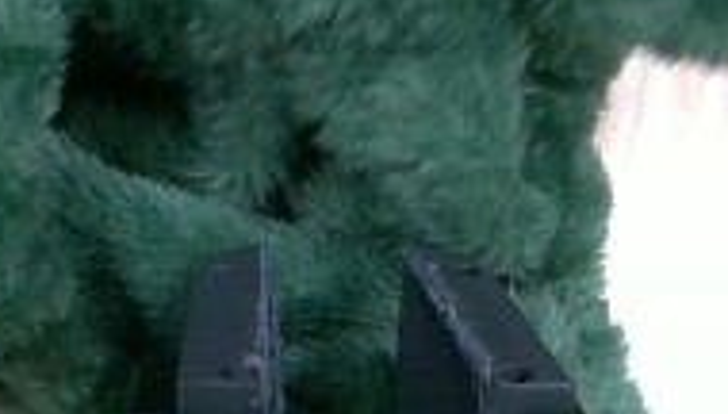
- distance camera the fleece at pixel (339, 362)
Use meters.
= 0.099
- Camera distance of the point at (86, 262)? Use meters.
= 0.087
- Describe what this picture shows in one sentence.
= A gripper with two dark fingers is held over a crumpled, furry green material, with a bright white area to the right.
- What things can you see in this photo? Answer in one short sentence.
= A fluffy green fabric, two dark gripper fingers and a bright white surface.
- Is the point at (408, 362) in excess of 0.06 metres from the lens?
= yes
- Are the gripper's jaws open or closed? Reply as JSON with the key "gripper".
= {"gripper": "open"}
